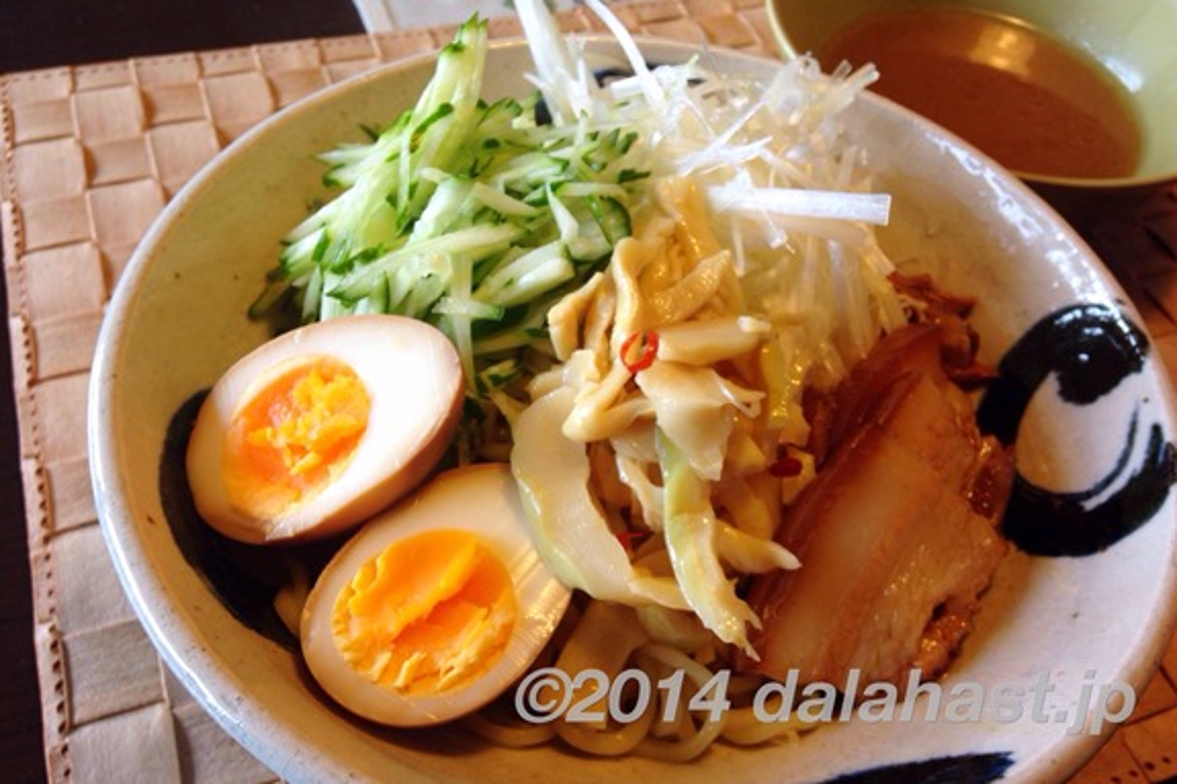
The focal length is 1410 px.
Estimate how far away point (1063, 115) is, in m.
0.396
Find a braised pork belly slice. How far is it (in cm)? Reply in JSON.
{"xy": [887, 529], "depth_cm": 27.5}
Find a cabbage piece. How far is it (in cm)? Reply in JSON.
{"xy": [574, 512], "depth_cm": 26.0}
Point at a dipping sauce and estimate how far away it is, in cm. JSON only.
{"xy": [997, 86], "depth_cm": 40.3}
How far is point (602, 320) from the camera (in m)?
0.268
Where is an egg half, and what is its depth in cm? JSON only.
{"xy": [324, 426], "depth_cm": 26.6}
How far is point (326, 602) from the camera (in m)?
0.254
